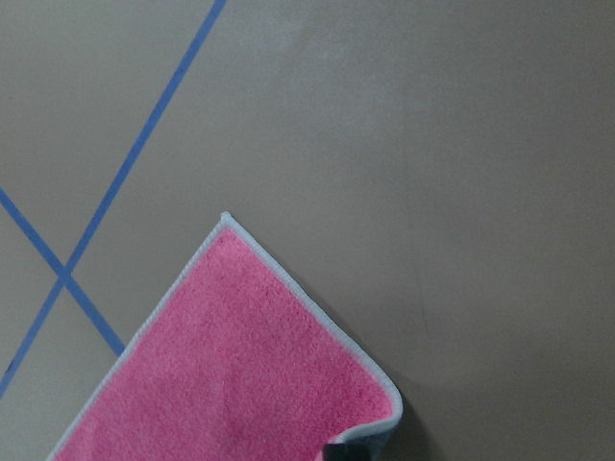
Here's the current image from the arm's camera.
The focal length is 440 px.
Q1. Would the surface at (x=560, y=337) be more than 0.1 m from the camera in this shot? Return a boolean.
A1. true

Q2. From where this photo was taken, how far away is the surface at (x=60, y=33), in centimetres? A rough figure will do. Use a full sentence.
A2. The z-distance from the camera to the surface at (x=60, y=33) is 41 cm.

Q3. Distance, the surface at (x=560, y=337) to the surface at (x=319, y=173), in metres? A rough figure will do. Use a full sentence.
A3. In the real scene, the surface at (x=560, y=337) and the surface at (x=319, y=173) are separated by 0.15 m, point to point.

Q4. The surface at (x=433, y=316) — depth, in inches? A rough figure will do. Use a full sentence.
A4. Measured from the camera, the surface at (x=433, y=316) is 9 in away.

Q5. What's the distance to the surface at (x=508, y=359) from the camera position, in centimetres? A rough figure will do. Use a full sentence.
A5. Relative to the camera, the surface at (x=508, y=359) sits at a depth of 21 cm.

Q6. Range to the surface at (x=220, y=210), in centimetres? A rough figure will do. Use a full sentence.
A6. From the lens, the surface at (x=220, y=210) is about 29 cm away.

